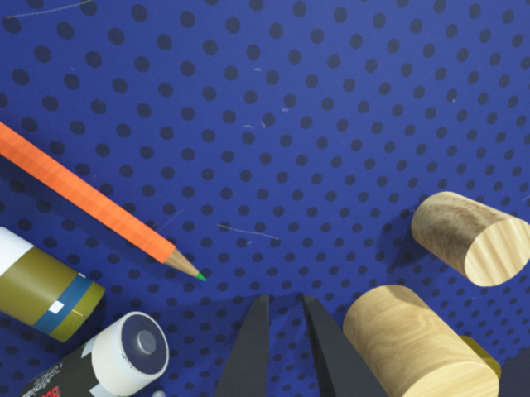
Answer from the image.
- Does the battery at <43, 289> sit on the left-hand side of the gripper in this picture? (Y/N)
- Y
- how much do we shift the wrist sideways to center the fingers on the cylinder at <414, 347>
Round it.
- The sideways correction needed to align the end effector with the cylinder at <414, 347> is 6 centimetres right.
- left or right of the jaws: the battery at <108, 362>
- To grasp the battery at <108, 362>, the jaws have to slide left.
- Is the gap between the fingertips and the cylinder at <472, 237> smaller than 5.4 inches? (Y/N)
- Y
